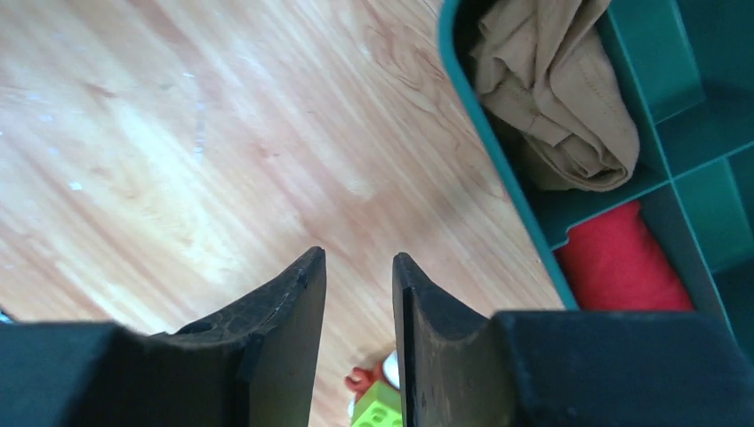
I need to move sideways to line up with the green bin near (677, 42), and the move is 17 cm to the right.
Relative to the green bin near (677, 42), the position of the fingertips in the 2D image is lower.
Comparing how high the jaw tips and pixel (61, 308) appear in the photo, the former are higher.
